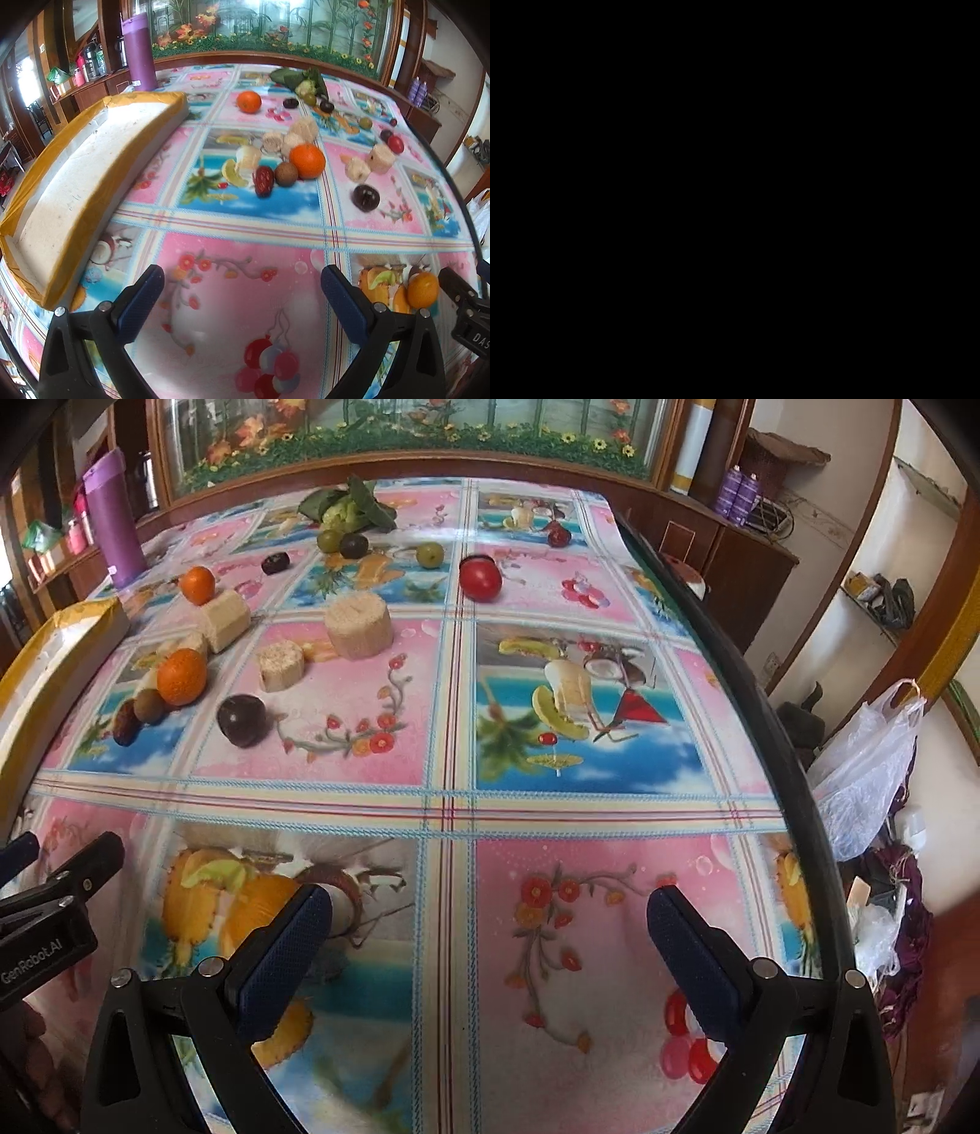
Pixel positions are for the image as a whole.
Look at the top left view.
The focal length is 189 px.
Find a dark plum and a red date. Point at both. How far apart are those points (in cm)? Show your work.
Dark plum: pixel (365, 198), depth ≈ 14.4 cm
Red date: pixel (264, 181), depth ≈ 15.0 cm
Difference in the image plane ≈ 9.4 cm
Depth difference = 15.0 - 14.4 = 0.6 cm
Straight-line distance = sqrt(difference in the image plane^2 + depth difference^2) = sqrt(9.4^2 + 0.6^2) = 9.4 cm
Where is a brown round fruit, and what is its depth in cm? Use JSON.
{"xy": [286, 174], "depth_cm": 15.4}
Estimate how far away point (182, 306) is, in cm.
10.6
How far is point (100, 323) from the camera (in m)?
0.049
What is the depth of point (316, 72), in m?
0.273
